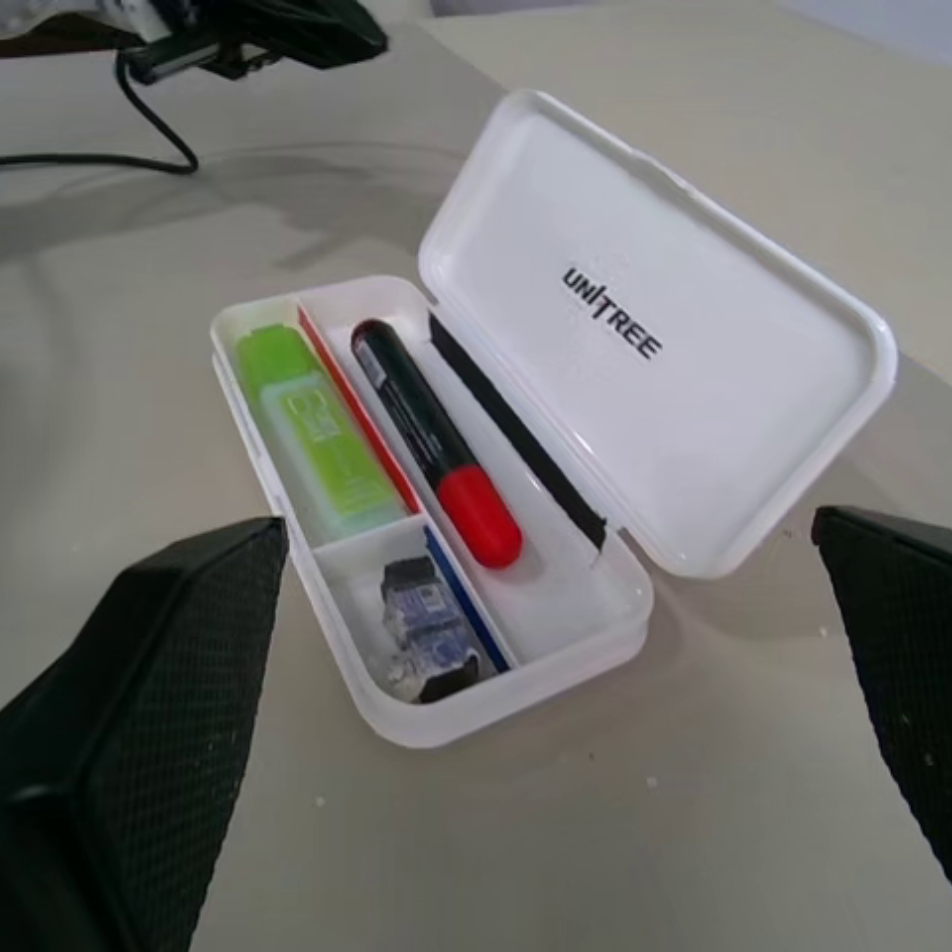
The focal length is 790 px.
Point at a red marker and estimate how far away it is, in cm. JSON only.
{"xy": [469, 496], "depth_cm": 24.9}
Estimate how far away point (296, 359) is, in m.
0.292
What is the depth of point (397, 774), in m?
0.203
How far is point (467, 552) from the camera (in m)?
0.258
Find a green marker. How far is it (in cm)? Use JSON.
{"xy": [324, 451], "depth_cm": 26.2}
